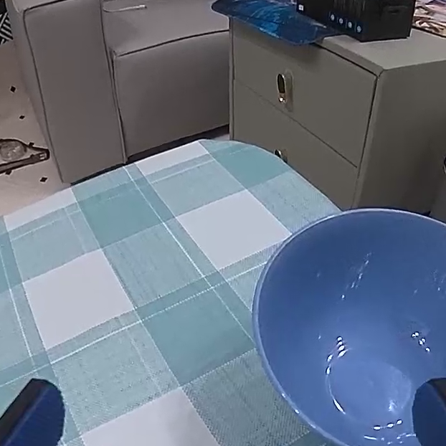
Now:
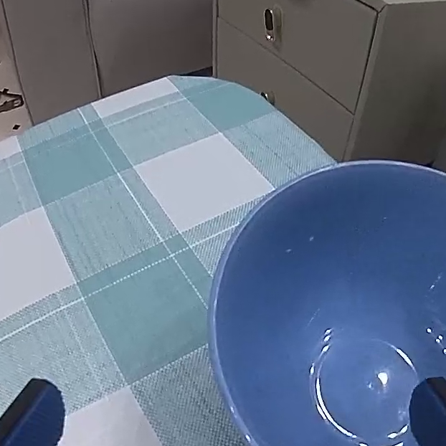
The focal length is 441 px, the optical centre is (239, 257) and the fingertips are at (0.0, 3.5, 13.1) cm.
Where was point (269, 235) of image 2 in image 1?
[293, 265]
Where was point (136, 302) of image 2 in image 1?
[185, 324]
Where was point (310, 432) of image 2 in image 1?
[331, 418]
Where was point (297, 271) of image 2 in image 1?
[313, 292]
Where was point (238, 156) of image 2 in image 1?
[262, 209]
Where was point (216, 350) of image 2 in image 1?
[263, 353]
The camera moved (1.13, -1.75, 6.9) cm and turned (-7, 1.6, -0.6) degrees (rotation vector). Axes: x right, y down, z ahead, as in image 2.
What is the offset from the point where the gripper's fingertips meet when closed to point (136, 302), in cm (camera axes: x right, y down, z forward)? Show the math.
Match in image 1: (185, 324)
Lens distortion: small
Without the rotation = (185, 324) rotated by (7, -1.6, 0.6) degrees = (173, 269)
Shift in x = 173 - 136 = 37 px
Pixels from centre = 173 - 239 = -66 px
Depth = (focal length · move right - pixels from centre · move ahead) / shift = (441 · 1.13 - (-66) · 6.9) / 37 = (498.33 - (-455.4)) / 37 = 953.73 / 37 = 25.8 cm
Right of the camera ≈ -6.2 cm
Down from the camera ≈ 2.7 cm
From the fingertips = (right, down, depth) - fingertips = (-6.2, 2.7, 25.8) - (0.0, 3.5, 13.1) = (-6.2, -0.8, 12.7) cm
Between the fingers? no
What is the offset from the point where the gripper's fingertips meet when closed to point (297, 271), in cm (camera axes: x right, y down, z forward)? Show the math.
Match in image 1: (313, 292)
Lens distortion: small
Without the rotation = (313, 292) rotated by (7, -1.6, 0.6) degrees = (300, 239)
Shift in y = 239 - 271 = -32 px
Pixels from centre = 239 - 257 = -18 px
Depth = (focal length · move down - pixels from centre · move ahead) / shift = (441 · (-1.75) - (-18) · 6.9) / (-32) = (-771.75 - (-124.2)) / (-32) = -647.55 / (-32) = 20.2 cm
Right of the camera = (x - centre x) · depth / focal length = (297 - 239) · 20.2 / 441 = 2.7 cm
Down from the camera = (y - centre y) · depth / focal length = (271 - 257) · 20.2 / 441 = 0.6 cm
From the fingertips = (right, down, depth) - fingertips = (2.7, 0.6, 20.2) - (0.0, 3.5, 13.1) = (2.7, -2.9, 7.1) cm
Between the fingers? no
